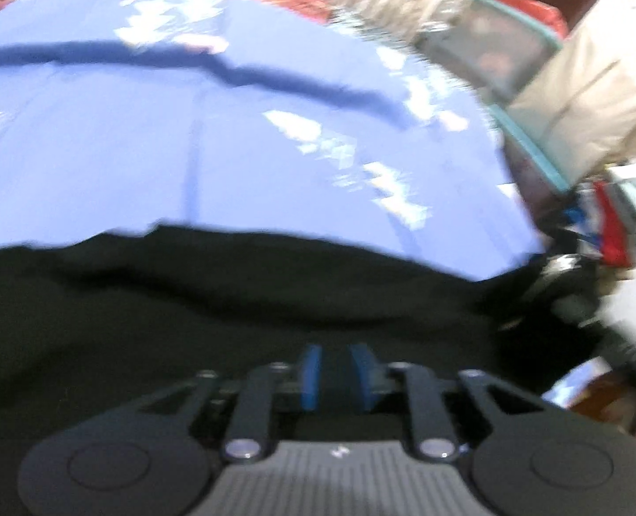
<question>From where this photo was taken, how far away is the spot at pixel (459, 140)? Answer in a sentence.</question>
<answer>Its depth is about 68.8 cm.</answer>
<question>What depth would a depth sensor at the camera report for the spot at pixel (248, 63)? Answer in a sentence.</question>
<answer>I'd estimate 46.0 cm.</answer>
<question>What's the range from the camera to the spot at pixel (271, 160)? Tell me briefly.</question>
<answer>Looks like 38.4 cm.</answer>
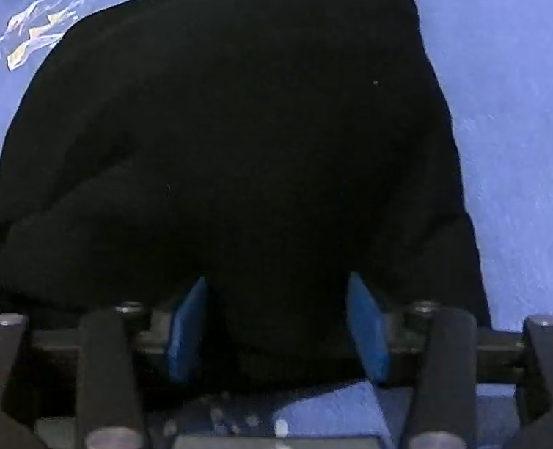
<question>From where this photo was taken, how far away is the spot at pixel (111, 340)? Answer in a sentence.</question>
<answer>Its depth is about 8.5 cm.</answer>
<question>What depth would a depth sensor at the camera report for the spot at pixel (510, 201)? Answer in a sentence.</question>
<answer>I'd estimate 17.4 cm.</answer>
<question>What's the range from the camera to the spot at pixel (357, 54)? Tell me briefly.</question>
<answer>Looks like 16.7 cm.</answer>
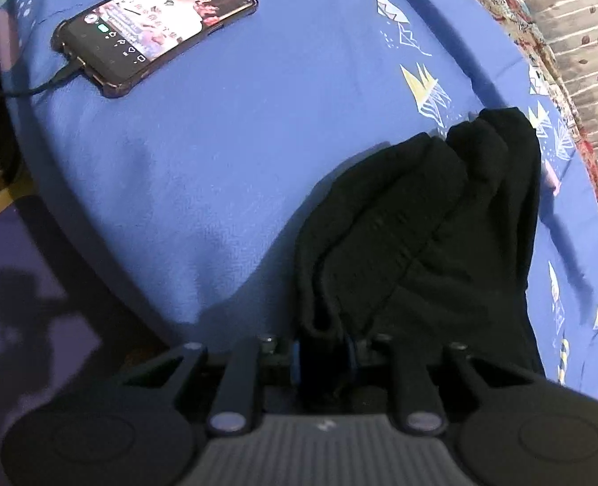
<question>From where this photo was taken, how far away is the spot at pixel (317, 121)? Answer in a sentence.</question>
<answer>Its depth is about 22.5 cm.</answer>
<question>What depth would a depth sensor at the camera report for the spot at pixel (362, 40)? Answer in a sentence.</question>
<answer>I'd estimate 29.6 cm.</answer>
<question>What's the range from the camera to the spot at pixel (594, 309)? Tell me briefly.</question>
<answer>Looks like 60.0 cm.</answer>
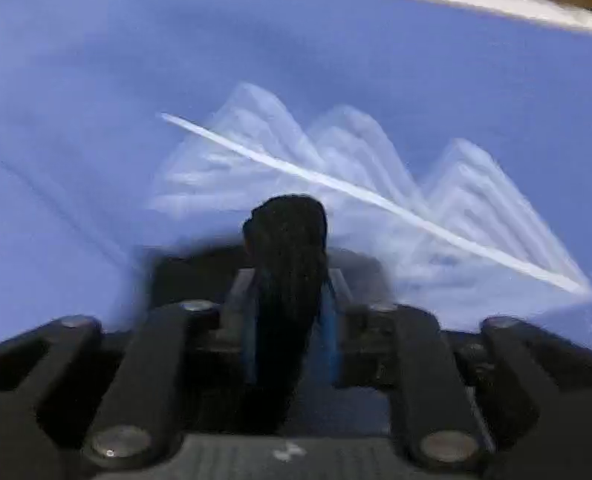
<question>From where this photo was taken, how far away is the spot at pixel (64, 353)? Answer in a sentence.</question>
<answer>Its depth is about 7.7 cm.</answer>
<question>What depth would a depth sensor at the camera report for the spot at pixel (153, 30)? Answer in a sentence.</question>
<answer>I'd estimate 23.0 cm.</answer>
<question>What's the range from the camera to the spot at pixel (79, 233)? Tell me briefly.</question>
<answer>Looks like 18.5 cm.</answer>
